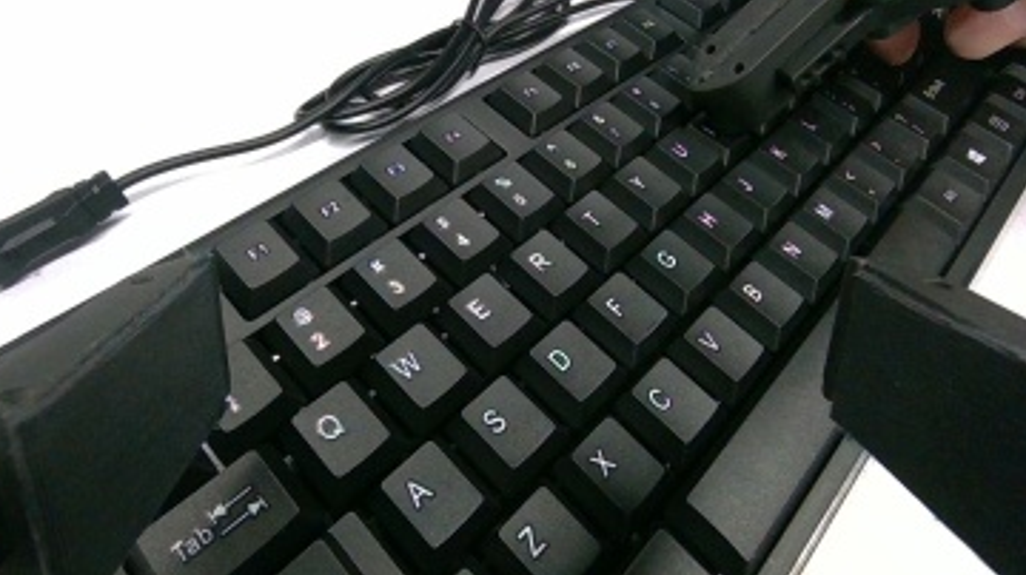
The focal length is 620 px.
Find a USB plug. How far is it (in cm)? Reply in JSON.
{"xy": [18, 243], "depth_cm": 13.8}
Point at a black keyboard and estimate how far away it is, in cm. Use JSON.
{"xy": [531, 294], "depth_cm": 13.6}
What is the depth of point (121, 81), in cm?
18.8
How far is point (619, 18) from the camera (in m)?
0.205
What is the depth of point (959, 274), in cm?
15.9
